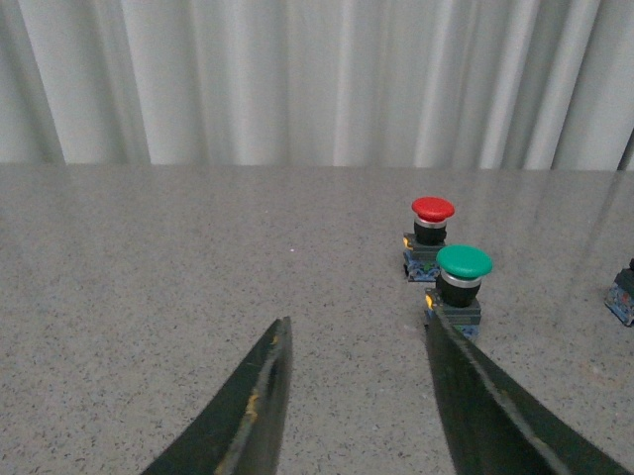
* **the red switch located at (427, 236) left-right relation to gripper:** right
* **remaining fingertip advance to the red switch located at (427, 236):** 23.6 cm
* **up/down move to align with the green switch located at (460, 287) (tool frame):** down by 9.5 cm
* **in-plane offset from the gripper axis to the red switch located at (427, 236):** right by 9.2 cm, then down by 10.4 cm
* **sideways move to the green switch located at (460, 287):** right by 9.1 cm
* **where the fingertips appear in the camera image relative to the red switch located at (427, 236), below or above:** below
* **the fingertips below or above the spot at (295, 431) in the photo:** above
